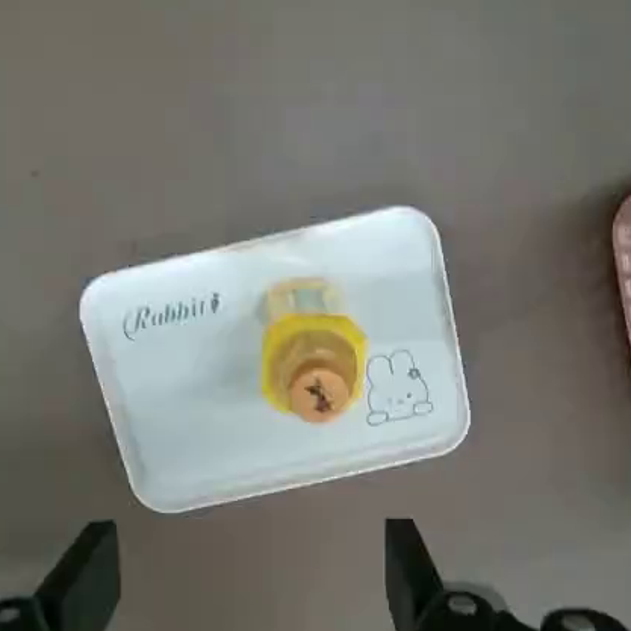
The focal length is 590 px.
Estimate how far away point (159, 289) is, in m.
0.494
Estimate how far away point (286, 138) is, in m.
0.474
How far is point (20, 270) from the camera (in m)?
0.491
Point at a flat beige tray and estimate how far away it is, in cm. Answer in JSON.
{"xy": [182, 416], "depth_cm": 51.5}
